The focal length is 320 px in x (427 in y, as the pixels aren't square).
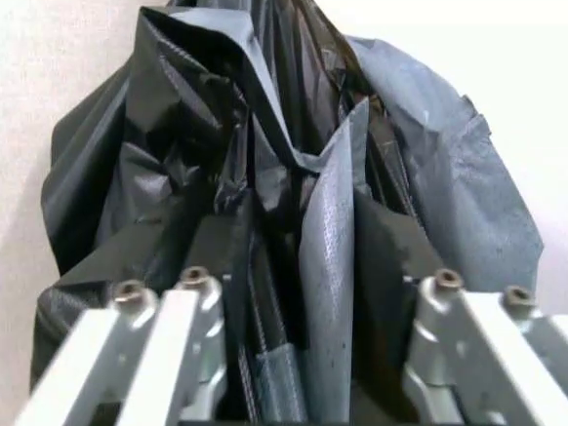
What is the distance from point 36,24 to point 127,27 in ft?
0.179

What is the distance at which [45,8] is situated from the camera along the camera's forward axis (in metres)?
0.197

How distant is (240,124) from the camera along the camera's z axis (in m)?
0.151

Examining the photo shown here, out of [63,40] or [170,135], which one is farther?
[63,40]

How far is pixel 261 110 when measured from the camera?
14.9 cm

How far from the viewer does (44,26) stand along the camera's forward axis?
7.89 inches

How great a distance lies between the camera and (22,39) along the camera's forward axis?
19.7cm

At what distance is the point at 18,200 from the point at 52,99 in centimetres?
6.3

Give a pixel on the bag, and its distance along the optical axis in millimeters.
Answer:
(287, 153), 149 millimeters

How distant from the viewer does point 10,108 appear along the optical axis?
0.674 feet

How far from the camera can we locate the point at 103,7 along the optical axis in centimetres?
21.4

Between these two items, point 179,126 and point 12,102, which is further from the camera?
point 12,102

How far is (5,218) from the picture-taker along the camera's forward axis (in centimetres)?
22.5

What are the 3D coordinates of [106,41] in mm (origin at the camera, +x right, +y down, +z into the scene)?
(-127, -92, 221)

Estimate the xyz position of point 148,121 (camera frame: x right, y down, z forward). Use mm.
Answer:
(-66, -34, 153)

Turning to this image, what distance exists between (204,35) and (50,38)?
0.131m

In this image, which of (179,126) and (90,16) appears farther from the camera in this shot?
(90,16)
